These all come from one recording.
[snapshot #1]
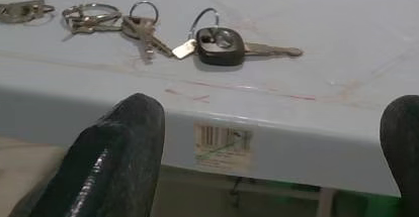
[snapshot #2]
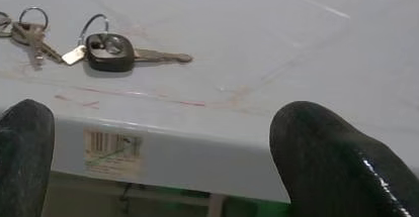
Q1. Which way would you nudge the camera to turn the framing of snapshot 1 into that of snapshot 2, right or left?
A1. right

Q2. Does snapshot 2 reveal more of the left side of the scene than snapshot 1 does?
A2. no

